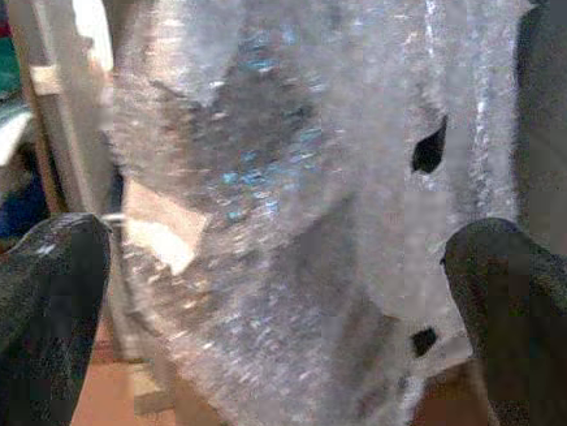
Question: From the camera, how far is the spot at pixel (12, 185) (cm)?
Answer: 84.4 cm or so.

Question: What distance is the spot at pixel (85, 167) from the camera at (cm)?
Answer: Depth: 69.1 cm.

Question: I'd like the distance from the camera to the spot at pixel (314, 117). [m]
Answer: Approximately 0.224 m.

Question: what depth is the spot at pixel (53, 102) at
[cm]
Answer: It's roughly 62.5 cm from the lens.

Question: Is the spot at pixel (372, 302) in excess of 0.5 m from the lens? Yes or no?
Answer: no

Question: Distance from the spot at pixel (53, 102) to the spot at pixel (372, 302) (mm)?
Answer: It's about 507 mm.

